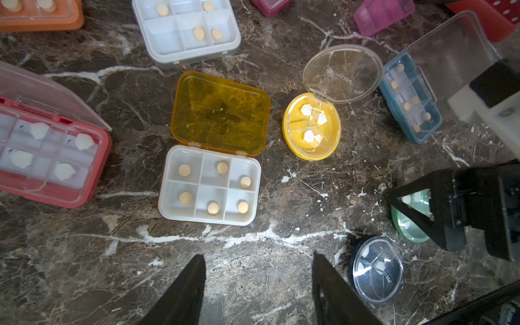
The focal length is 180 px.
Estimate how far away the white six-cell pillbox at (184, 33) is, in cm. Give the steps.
Actual size ~ 9.5 cm
Edges: (141, 33), (239, 33)
Apparent size = 239 - 141 = 98 px
Depth = focal length * actual size / apparent size = 180 * 9.5 / 98 = 17.4 cm
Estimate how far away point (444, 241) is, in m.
0.162
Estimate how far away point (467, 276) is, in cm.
28.8
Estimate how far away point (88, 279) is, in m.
0.164
